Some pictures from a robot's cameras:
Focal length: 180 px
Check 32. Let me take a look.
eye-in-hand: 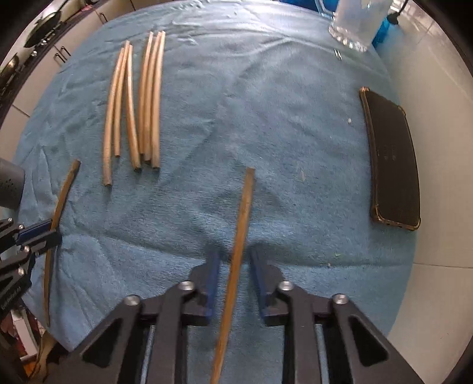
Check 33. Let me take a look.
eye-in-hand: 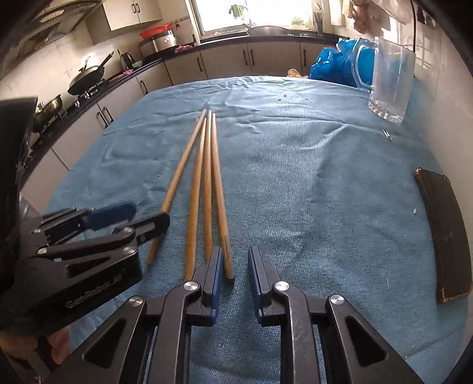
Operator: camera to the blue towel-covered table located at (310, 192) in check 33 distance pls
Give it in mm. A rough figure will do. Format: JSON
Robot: {"result_mm": 152}
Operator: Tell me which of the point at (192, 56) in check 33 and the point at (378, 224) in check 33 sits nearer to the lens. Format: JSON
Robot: {"result": "point at (378, 224) in check 33"}
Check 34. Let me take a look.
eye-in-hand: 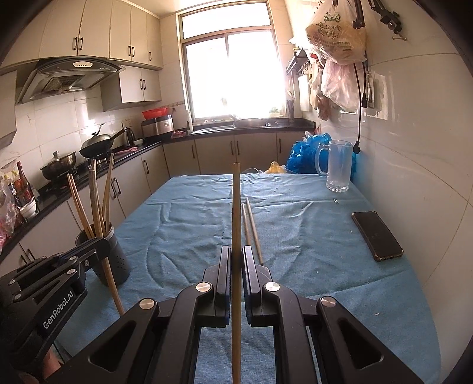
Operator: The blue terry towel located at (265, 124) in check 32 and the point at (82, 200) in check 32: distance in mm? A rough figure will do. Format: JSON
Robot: {"result_mm": 184}
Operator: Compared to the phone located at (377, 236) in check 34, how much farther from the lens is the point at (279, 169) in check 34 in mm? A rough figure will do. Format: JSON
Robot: {"result_mm": 656}
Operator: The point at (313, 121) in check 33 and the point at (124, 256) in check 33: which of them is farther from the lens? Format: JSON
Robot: {"result": "point at (313, 121) in check 33"}
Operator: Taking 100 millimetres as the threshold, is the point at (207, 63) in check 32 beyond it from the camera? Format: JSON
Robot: {"result": true}
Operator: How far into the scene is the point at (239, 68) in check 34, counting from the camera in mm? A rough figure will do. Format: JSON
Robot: {"result_mm": 1687}
